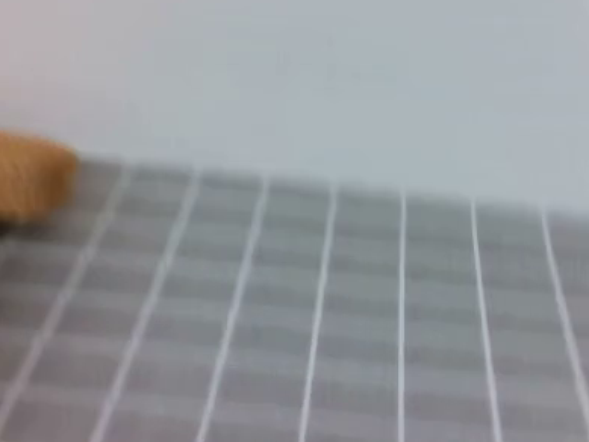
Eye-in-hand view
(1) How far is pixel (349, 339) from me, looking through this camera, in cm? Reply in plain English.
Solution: Along the camera's viewing axis, pixel (349, 339) is 52.2cm out.
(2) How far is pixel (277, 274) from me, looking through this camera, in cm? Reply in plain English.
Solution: Along the camera's viewing axis, pixel (277, 274) is 55.9cm out.
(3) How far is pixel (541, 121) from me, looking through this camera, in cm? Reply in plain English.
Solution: Along the camera's viewing axis, pixel (541, 121) is 61.9cm out.
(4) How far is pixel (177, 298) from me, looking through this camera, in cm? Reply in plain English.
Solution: Along the camera's viewing axis, pixel (177, 298) is 52.8cm out.
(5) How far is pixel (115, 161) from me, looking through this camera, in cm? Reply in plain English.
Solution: Along the camera's viewing axis, pixel (115, 161) is 63.8cm out.
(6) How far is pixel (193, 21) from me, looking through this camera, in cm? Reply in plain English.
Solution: Along the camera's viewing axis, pixel (193, 21) is 59.4cm out.
